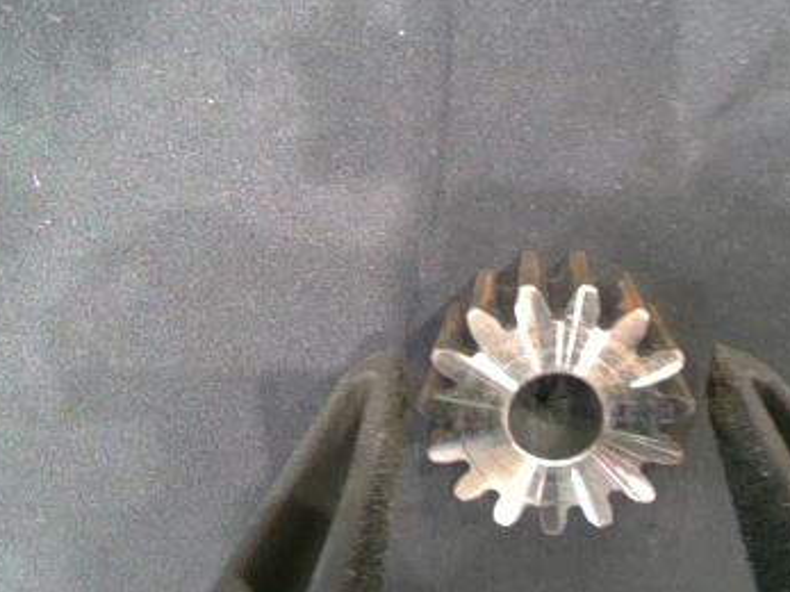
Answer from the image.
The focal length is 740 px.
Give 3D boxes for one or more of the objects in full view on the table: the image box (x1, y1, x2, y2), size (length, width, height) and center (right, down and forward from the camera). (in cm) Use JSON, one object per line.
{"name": "silver metal gear", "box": [421, 250, 694, 535], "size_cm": [3.9, 3.8, 3.0], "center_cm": [2.6, 1.3, 12.0]}

